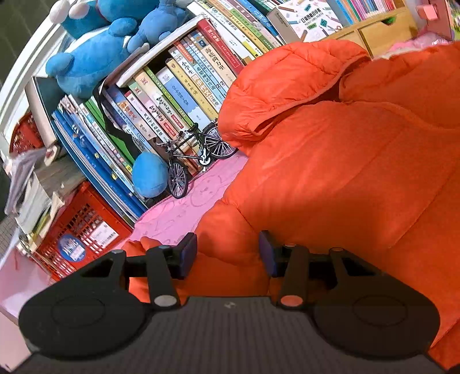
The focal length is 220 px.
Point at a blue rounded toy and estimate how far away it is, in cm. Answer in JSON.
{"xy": [149, 168], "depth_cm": 34.0}
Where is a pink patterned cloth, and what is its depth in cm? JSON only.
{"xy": [171, 218], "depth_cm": 32.4}
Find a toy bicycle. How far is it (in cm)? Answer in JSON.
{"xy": [213, 148], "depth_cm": 37.9}
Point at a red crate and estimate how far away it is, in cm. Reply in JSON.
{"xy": [85, 216], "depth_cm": 36.7}
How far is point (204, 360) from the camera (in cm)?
3.8
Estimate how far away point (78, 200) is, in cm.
34.6
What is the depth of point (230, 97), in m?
0.316
